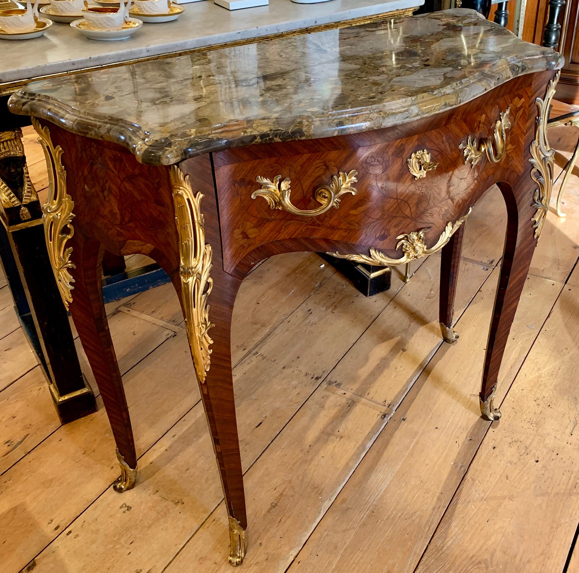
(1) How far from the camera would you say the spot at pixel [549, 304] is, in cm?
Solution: I'd estimate 250.3 centimeters.
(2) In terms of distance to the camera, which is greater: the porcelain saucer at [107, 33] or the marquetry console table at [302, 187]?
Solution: I think the porcelain saucer.
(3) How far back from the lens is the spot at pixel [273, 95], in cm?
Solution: Roughly 146.1 centimeters from the viewpoint.
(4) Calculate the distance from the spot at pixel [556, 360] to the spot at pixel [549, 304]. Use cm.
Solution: approx 28.4 centimeters
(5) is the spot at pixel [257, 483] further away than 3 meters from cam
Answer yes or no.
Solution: No.
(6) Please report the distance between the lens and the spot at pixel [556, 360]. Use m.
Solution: Looks like 2.257 meters.
